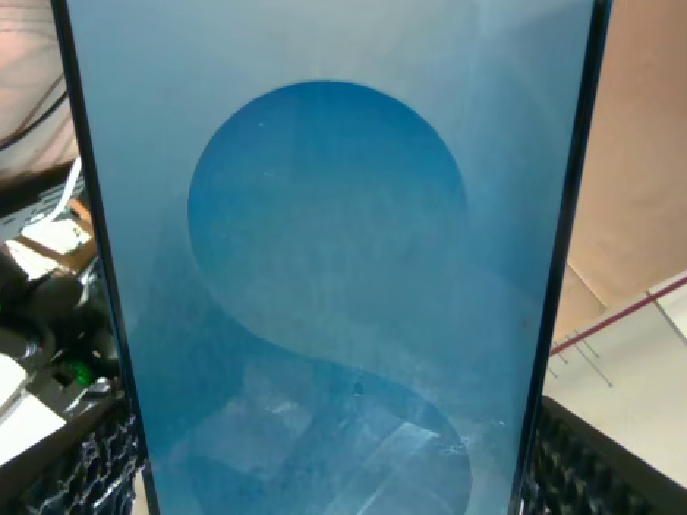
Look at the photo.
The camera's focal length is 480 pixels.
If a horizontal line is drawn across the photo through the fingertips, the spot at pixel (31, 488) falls below it.
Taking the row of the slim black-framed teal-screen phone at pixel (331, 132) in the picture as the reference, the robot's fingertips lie below it.
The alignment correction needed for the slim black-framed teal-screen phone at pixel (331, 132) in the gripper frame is 0 centimetres to the right and 6 centimetres up.
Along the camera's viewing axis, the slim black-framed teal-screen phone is 7 centimetres out.
